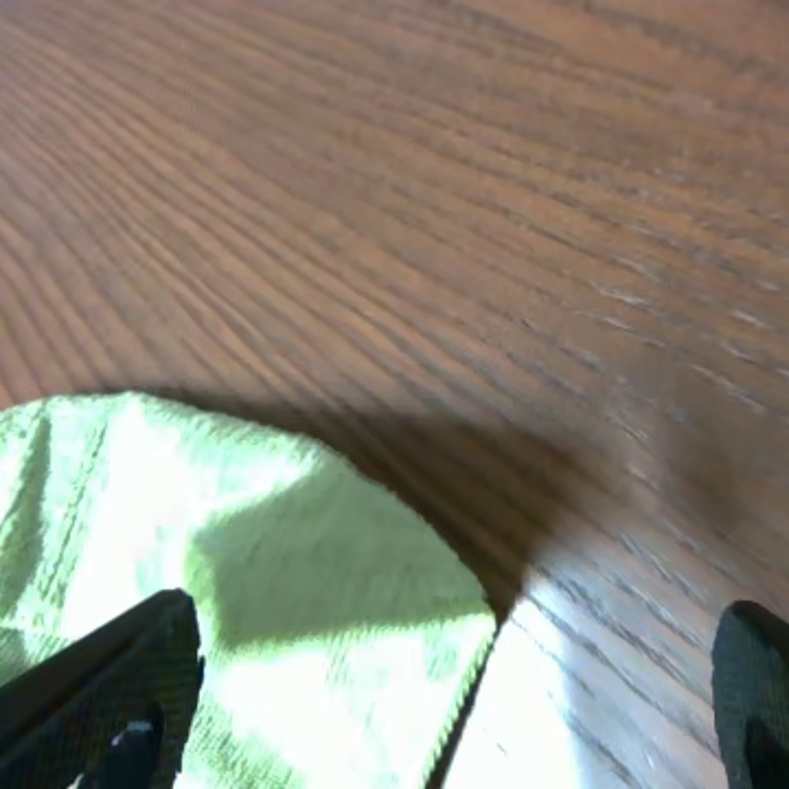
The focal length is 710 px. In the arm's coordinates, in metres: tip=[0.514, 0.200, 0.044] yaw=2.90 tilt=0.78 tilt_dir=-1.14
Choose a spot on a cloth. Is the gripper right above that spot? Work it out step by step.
Cloth: pixel (97, 500)
Going straight down, the gripper lands at: (594, 606)
Gap right in the image ≈ -0.136 m
Gap up in the image ≈ 0.020 m
Image right, in the arm's axes = (cos(yaw), sin(yaw)) = (cos(2.90), sin(2.90)) = (-0.971, 0.239)
Image up, in the arm's axes = (-sin(yaw), cos(yaw)) = (-0.239, -0.971)
Move = gap right × image right + gap up × image up = -0.136 × (-0.971, 0.239) + 0.020 × (-0.239, -0.971) = (0.127, -0.052) m
Target = tip + move = (0.514, 0.200) + (0.127, -0.052) = (0.641, 0.148) m
Length of the move = √(0.127² + (-0.052)²) = 0.137 m
Lined up (within 0.02 m)? 0.137 ≥ 0.02, so no
